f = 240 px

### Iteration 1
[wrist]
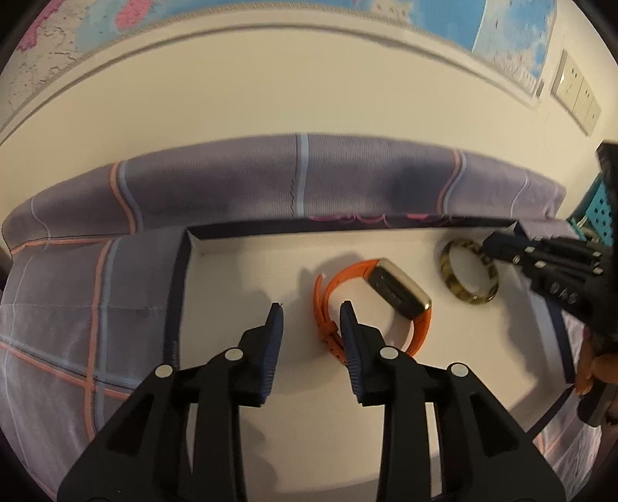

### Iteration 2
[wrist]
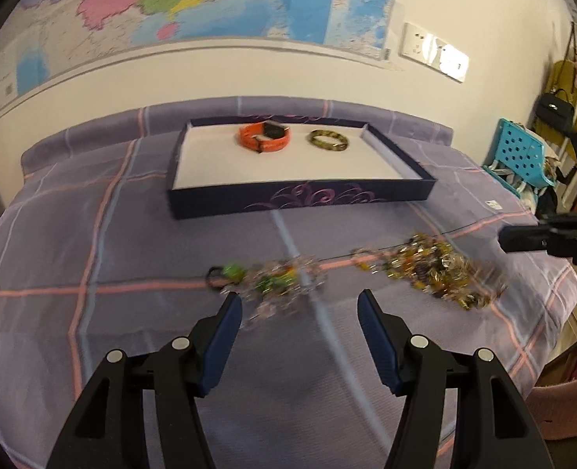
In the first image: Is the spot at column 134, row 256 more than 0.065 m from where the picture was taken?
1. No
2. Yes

2.

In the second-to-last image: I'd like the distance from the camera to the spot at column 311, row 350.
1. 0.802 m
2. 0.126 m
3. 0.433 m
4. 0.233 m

2.

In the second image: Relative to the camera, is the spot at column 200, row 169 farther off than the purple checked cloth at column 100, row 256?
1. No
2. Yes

2.

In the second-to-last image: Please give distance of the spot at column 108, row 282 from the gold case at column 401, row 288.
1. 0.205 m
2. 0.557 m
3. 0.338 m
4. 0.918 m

1.

